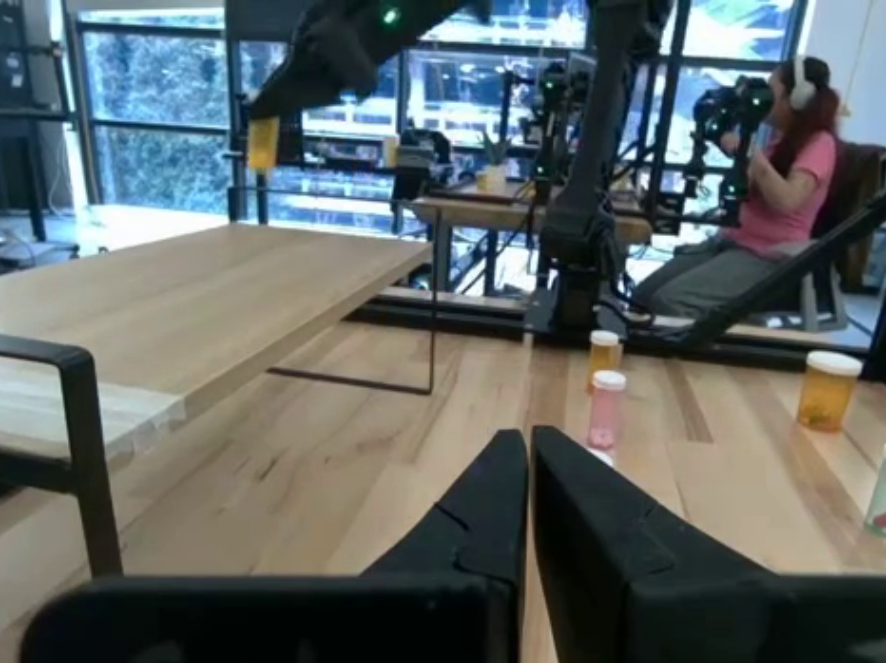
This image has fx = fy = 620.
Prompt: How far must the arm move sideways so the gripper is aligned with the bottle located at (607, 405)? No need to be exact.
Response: Right by 10 cm.

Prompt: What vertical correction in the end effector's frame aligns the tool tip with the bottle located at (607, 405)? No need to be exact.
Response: Down by 16 cm.

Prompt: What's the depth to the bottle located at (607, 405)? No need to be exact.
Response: 51 cm.

